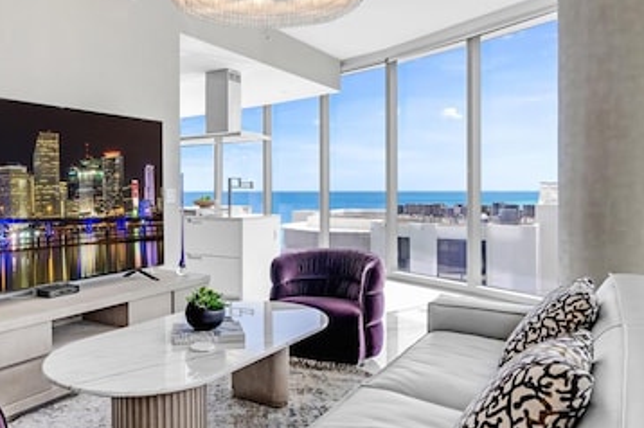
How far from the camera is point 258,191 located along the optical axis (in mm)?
7550

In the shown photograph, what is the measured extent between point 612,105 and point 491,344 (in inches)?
71.3

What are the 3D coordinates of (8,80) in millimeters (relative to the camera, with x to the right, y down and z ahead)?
(-1784, -760, 2904)

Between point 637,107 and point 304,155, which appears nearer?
point 637,107

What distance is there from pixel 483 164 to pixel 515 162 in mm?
288

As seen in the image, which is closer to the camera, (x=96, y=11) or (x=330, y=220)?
(x=96, y=11)

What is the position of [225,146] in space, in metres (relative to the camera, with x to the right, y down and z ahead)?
(-1.39, -0.97, 7.78)

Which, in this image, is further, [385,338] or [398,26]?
[398,26]

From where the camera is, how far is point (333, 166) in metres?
7.06

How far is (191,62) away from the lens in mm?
5262

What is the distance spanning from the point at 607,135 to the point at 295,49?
331 cm

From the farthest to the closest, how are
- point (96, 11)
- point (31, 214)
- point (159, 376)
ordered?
point (96, 11)
point (31, 214)
point (159, 376)

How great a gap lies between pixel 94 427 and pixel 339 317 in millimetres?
1469

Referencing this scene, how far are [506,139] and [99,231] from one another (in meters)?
3.86

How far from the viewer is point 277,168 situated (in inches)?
297

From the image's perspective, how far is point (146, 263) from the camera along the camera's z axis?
368 centimetres

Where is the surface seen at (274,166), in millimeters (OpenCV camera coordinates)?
(-671, -653, 7500)

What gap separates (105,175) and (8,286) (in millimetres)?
911

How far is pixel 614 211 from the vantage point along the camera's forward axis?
3.62 meters

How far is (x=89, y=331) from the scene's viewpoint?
317 centimetres

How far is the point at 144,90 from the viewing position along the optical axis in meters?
3.89

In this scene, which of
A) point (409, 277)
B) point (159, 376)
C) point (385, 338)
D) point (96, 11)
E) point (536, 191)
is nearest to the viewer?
point (159, 376)

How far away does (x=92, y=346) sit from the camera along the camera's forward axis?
2.26 metres
